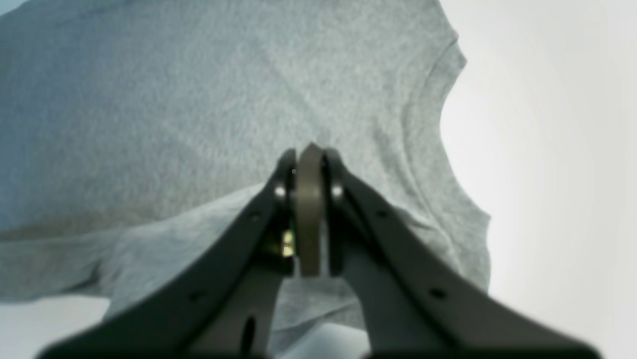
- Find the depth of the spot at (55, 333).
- Around 23.8 cm
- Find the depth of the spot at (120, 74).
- Around 32.9 cm
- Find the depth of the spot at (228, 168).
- Around 26.7 cm
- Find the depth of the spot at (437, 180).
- Around 23.5 cm
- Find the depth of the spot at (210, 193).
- Around 26.1 cm
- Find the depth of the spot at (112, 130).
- Around 30.4 cm
